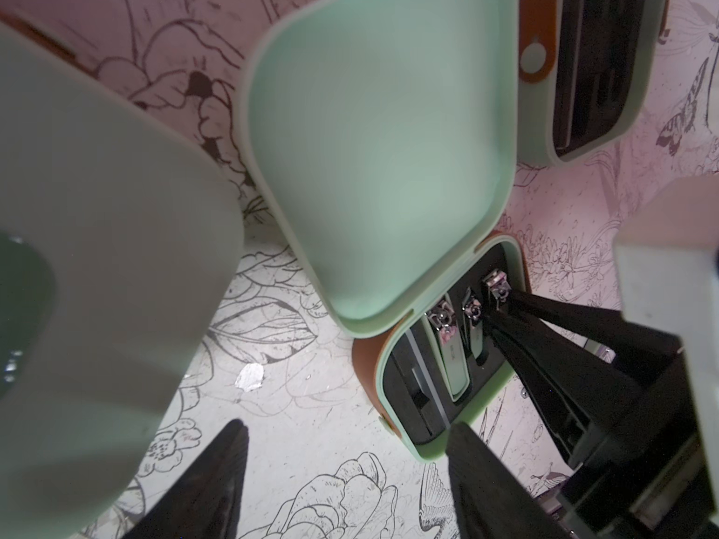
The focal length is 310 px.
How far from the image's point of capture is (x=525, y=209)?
0.638 feet

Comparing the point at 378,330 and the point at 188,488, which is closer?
the point at 188,488

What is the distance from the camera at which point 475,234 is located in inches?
5.85

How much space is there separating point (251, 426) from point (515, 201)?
0.585ft

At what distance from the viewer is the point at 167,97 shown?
8.5cm

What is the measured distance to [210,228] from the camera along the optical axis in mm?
76

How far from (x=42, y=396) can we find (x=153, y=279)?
3.3cm

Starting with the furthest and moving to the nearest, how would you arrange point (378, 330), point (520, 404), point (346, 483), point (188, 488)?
point (520, 404) → point (346, 483) → point (378, 330) → point (188, 488)

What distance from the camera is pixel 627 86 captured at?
191mm

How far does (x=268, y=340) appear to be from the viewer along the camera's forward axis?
12.5cm

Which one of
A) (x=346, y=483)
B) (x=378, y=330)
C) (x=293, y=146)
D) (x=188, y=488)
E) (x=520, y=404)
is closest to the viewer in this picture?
(x=188, y=488)

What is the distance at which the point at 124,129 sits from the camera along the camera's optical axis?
0.201 feet

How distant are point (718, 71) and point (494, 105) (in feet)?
1.11

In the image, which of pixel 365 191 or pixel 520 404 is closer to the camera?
pixel 365 191

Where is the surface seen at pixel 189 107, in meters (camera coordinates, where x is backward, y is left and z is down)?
(-0.089, 0.049, -0.044)

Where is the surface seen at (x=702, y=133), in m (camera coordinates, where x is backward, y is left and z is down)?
(-0.327, -0.349, -0.130)

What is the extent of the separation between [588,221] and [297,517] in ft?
0.89

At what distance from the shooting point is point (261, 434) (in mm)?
138

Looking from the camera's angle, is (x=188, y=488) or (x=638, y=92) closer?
(x=188, y=488)

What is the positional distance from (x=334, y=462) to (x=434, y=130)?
0.16 meters

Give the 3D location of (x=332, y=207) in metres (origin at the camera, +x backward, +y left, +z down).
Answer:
(-0.114, 0.010, -0.021)

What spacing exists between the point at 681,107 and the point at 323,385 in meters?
0.38

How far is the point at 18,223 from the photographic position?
0.187 feet
